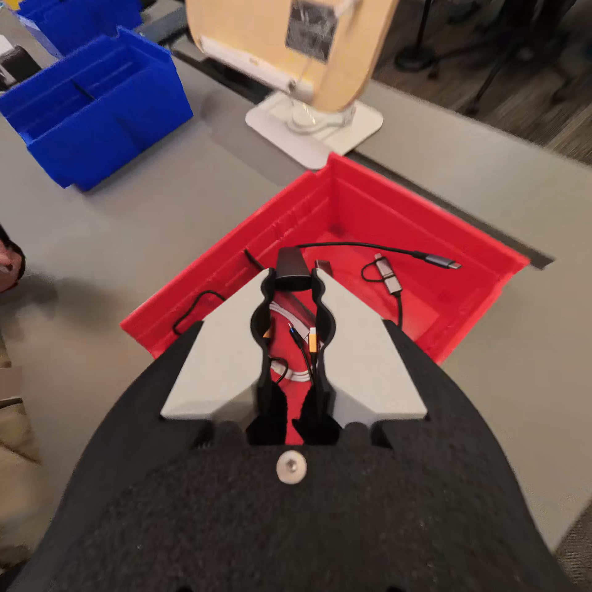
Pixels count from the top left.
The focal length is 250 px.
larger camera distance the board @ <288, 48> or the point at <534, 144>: The point at <534, 144>.
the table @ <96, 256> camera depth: 40 cm.
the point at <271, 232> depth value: 28 cm.
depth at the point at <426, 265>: 28 cm.
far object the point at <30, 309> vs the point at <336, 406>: The point at <30, 309>.
